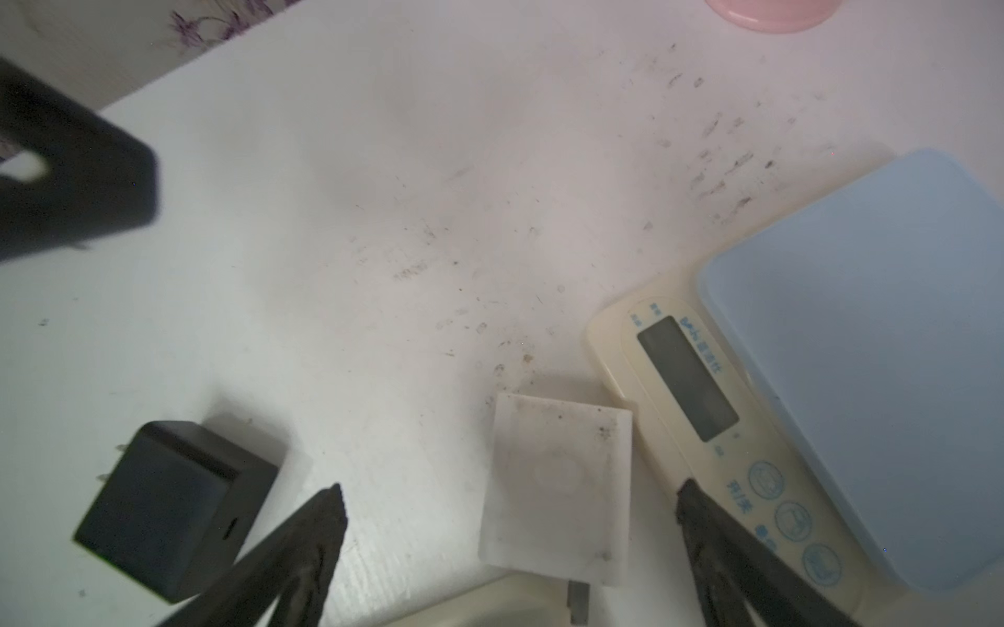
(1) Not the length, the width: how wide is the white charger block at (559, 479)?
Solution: It's about 0.053 m across.
